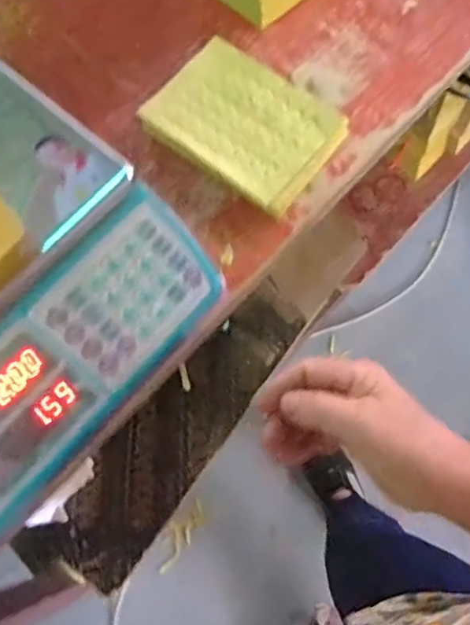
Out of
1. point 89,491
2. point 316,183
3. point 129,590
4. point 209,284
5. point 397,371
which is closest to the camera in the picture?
point 209,284

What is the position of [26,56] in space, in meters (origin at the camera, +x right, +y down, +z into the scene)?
(-0.215, -0.266, 0.564)

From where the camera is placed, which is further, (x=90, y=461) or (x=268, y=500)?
(x=268, y=500)

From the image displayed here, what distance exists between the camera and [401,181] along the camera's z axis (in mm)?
1055

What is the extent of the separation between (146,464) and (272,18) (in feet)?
2.378

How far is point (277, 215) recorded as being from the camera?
49.6 centimetres

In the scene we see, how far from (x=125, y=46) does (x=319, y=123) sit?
23.0cm

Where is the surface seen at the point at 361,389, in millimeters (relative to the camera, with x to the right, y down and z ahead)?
(83, 48, 370)

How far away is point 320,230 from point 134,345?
0.594 meters

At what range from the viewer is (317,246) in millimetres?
966

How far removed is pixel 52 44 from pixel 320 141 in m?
0.306

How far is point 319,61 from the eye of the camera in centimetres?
54.4

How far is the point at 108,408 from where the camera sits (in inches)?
17.37

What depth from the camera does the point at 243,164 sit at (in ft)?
1.637

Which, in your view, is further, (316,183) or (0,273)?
(316,183)

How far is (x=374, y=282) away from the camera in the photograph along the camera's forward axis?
1.385 m

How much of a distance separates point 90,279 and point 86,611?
0.994 m

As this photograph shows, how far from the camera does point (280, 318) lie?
3.287 ft

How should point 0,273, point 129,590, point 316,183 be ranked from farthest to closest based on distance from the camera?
point 129,590
point 316,183
point 0,273

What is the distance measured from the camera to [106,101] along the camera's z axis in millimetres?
550

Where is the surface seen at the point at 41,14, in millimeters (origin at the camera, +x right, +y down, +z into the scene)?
(-210, -326, 588)

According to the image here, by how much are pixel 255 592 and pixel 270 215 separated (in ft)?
3.233

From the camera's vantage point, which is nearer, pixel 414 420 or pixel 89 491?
pixel 414 420
